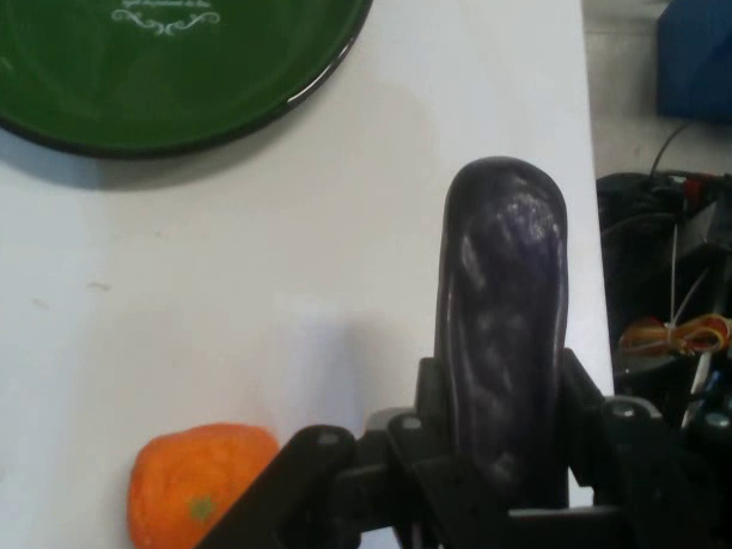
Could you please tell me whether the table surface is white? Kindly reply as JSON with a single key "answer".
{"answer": "yes"}
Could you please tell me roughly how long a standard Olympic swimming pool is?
About 50 metres
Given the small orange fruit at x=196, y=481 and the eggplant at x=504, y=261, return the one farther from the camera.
the small orange fruit
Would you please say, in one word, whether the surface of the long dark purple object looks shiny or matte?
Shiny
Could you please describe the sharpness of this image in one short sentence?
The image looks somewhat soft and slightly blurry.
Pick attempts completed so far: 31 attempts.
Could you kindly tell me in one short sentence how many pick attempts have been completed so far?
So far, 31 pick attempts have been completed.
